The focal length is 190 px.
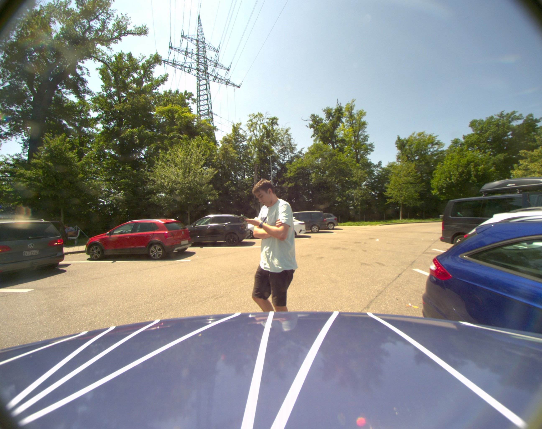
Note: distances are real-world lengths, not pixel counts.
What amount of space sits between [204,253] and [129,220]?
17.0 m

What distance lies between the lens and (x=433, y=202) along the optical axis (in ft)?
119

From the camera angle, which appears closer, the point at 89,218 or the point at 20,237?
the point at 20,237

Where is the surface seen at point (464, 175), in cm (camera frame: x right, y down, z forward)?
(2421, -515, 2390)

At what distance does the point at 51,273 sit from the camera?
5968 mm

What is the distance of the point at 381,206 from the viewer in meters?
34.6

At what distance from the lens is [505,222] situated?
348 centimetres

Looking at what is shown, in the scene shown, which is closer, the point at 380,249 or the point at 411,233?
the point at 380,249

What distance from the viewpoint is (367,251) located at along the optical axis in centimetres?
798

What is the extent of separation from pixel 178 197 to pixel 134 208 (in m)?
8.52

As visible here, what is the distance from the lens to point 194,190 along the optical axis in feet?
53.2

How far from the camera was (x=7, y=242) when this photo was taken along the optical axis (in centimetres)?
516

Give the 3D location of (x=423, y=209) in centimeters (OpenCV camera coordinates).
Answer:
(2866, -136, 3592)

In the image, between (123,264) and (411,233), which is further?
(411,233)

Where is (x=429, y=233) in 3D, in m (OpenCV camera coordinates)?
(11.37, 1.18, 13.72)

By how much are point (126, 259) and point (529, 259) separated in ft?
33.8

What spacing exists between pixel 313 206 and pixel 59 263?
26.5 metres

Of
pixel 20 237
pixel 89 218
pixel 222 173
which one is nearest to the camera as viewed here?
pixel 20 237

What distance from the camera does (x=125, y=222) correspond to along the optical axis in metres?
20.3

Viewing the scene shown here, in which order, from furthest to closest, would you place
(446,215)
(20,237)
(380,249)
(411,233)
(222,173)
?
1. (222,173)
2. (411,233)
3. (380,249)
4. (446,215)
5. (20,237)

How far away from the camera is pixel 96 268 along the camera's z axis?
6.53m

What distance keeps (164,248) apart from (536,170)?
78.5ft

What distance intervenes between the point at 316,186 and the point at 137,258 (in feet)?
78.6
